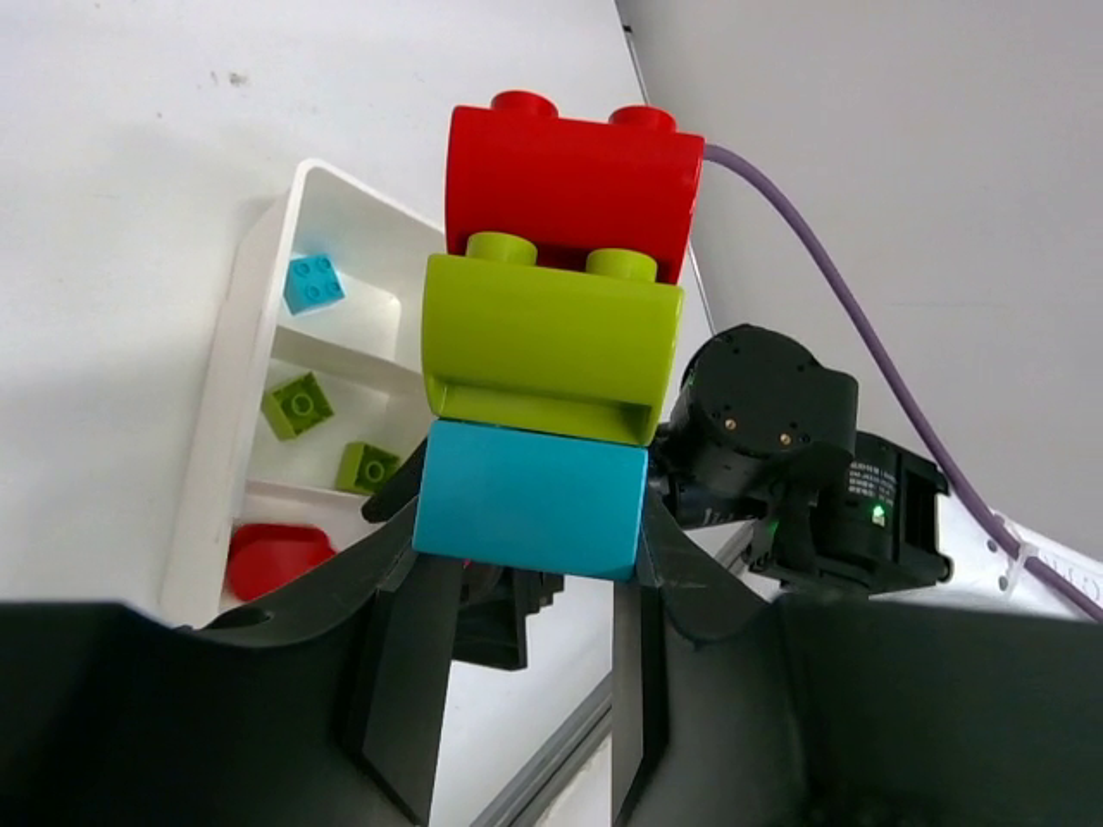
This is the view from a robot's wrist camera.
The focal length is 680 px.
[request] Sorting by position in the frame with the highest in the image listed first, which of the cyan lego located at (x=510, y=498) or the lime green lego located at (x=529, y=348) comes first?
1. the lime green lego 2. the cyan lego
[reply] 1
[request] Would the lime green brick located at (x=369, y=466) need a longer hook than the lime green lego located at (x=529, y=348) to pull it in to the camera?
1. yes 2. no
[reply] 1
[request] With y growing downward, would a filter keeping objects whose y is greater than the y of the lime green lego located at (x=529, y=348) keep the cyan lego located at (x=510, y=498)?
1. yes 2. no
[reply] 1
